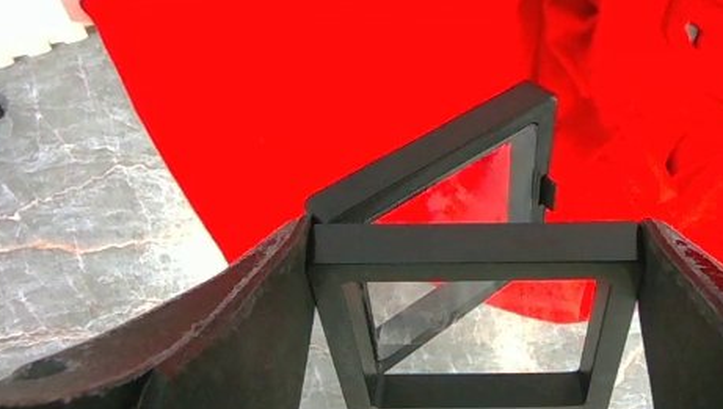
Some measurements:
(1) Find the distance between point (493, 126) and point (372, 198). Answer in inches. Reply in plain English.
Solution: Point (372, 198) lies at a distance from point (493, 126) of about 1.4 in.
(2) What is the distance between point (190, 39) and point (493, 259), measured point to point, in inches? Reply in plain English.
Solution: Going straight from point (190, 39) to point (493, 259) covers 9.1 in.
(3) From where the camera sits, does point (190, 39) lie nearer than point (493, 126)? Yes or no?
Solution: No
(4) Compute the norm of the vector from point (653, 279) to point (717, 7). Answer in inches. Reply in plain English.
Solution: Measured in 3D, the distance from point (653, 279) to point (717, 7) is 9.5 in.
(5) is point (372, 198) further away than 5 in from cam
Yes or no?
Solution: Yes
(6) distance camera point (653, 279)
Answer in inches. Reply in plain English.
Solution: Point (653, 279) lies at roughly 4.9 in from the camera.
